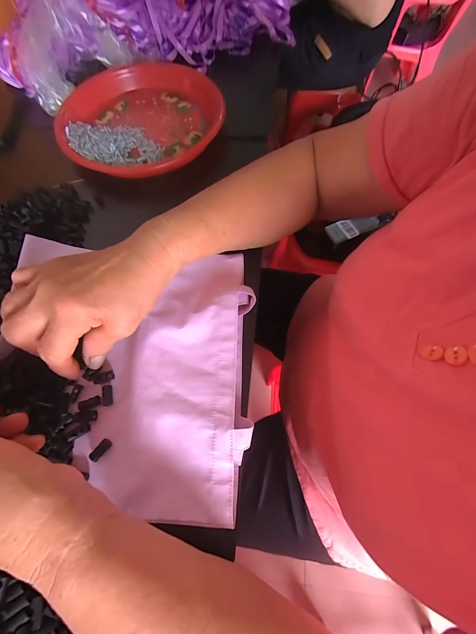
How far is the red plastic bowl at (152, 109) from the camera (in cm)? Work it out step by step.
Opposite edges: (55, 138), (224, 104)
True size ≈ 25.8 cm
Size in pixels = √((224 - 55)² + (138 - 104)²) = 172 px
Focal length ≈ 280 px
Depth = focal length × true size / size in pixels = 280 × 25.8 / 172 = 42.0 cm
